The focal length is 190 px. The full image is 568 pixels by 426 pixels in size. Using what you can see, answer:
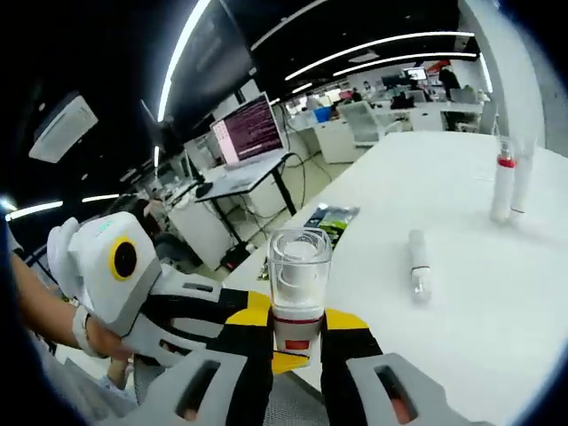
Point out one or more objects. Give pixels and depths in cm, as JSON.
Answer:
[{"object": "white tube", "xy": [419, 271], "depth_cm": 20.8}, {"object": "green packet", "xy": [330, 217], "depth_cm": 43.8}]

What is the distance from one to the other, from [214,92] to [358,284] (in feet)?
2.393

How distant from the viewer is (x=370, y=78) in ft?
12.513

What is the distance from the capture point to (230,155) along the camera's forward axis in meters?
0.760

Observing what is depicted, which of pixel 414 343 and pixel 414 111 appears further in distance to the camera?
pixel 414 111

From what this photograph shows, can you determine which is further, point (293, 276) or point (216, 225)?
point (216, 225)

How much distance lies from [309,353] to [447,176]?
21.71 inches

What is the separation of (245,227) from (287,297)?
86.66 inches

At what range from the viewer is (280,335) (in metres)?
0.094

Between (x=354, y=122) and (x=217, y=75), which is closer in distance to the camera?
(x=217, y=75)

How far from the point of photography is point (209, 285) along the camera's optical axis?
134 millimetres

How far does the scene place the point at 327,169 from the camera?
288.1 cm

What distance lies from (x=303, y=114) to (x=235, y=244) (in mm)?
2441

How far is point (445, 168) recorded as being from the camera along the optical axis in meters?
0.423

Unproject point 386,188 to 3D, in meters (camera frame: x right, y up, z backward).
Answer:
(0.242, 0.092, -0.459)

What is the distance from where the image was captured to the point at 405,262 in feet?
0.853

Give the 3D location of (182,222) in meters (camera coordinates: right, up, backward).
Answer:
(-0.988, 0.004, -1.417)

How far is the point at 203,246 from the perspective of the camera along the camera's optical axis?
62.39 inches
